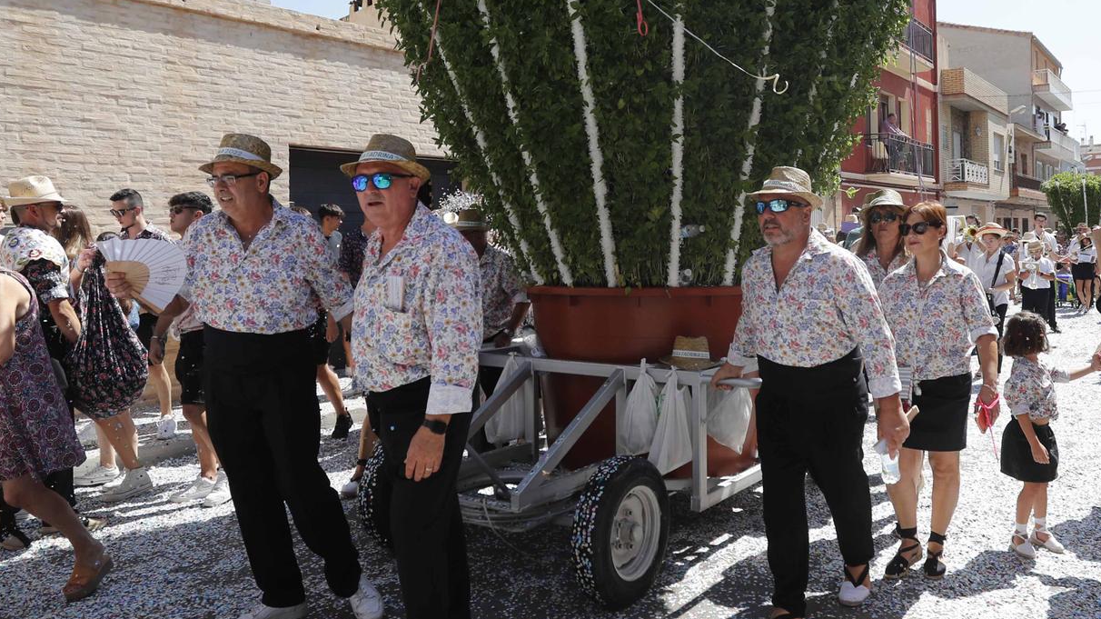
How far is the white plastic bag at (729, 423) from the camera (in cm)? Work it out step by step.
Edge pixels: (735, 385), (735, 453)
Physical size ≈ 34.9 cm
Apparent size = 453 - 385 = 68 px
Focal length ≈ 930 px
Distance from the camera = focal length × physical size / apparent size = 930 × 34.9 / 68 = 477.3 cm
